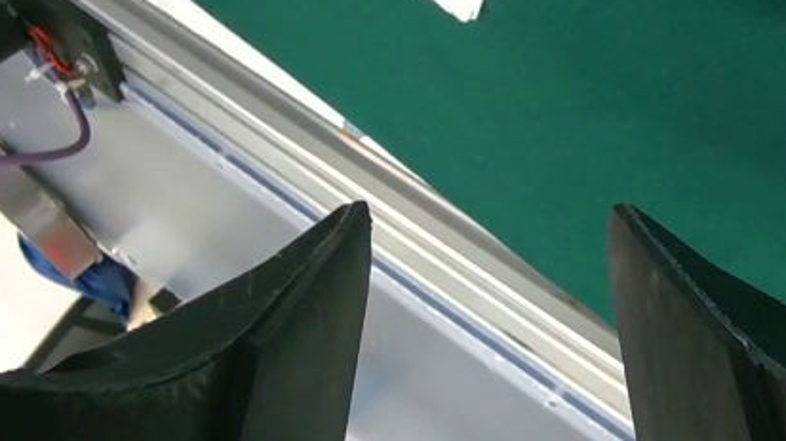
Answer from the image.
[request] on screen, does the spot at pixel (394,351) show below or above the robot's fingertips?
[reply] In the picture, the spot at pixel (394,351) is below the robot's fingertips.
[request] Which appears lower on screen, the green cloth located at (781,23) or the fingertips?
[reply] In the frame, the fingertips appear lower than the green cloth located at (781,23).
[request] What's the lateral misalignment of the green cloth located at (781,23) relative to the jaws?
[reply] 6.6 cm right, approximately.
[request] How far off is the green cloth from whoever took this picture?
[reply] That's 16.8 cm.
